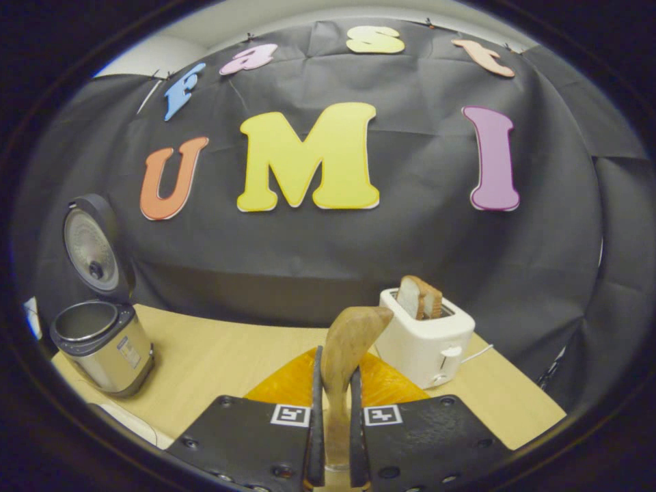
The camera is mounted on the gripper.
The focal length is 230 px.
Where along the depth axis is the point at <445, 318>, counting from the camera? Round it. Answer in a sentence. The point at <445, 318> appears at a camera distance of 0.30 metres.
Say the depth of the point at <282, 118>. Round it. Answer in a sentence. Along the camera's viewing axis, the point at <282, 118> is 0.50 metres out.
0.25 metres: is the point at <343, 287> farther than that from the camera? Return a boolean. True
